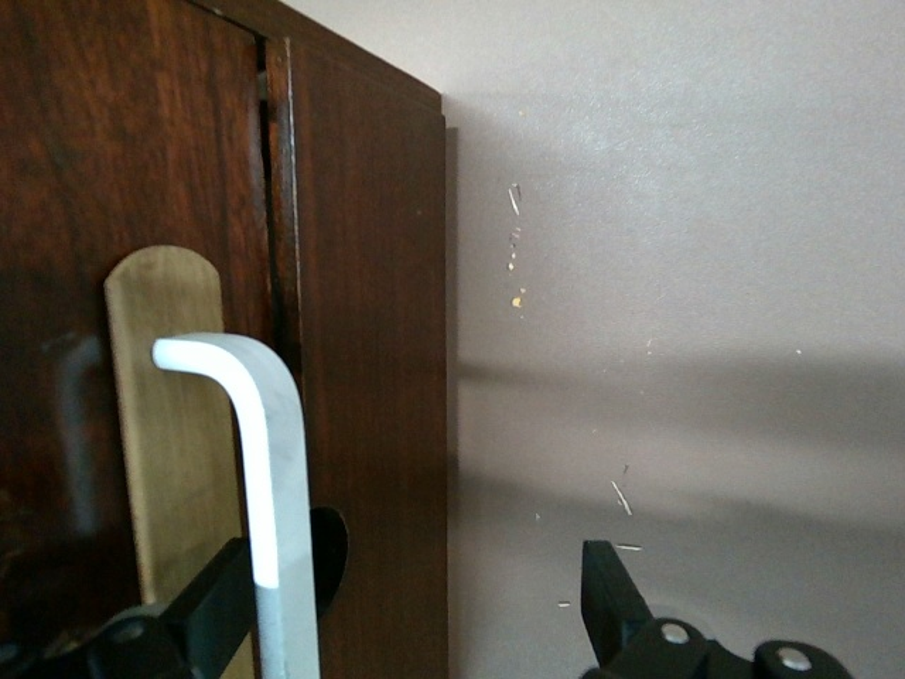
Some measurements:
Query: Horizontal and vertical move so the jaws point at the handle located at <269, 481>? Use centimeters. Return JSON. Count right and up as positive.
Result: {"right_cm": -3.1, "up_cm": 3.6}
